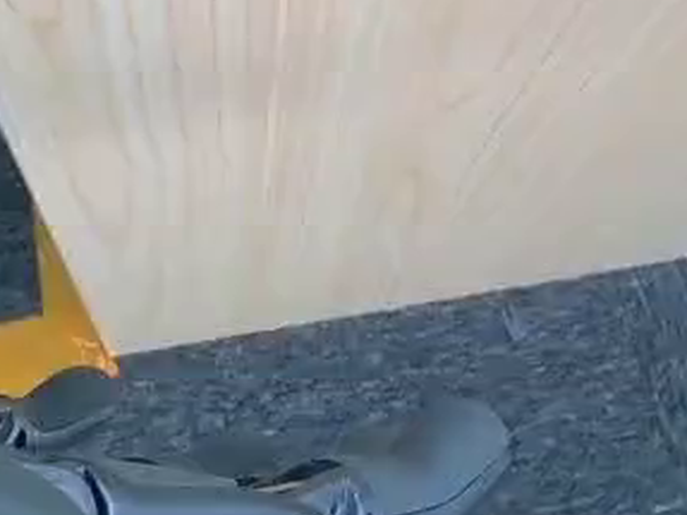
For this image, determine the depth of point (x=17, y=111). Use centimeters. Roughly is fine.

Estimated at 35 centimeters.

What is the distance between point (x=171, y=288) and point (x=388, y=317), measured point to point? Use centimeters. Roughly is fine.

They're about 20 centimeters apart.

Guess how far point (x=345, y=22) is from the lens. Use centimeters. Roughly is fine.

Around 34 centimeters.

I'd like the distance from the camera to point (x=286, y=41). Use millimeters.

About 343 millimeters.

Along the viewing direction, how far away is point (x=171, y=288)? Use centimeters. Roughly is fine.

Approximately 60 centimeters.

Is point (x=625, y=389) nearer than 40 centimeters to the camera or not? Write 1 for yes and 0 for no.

0

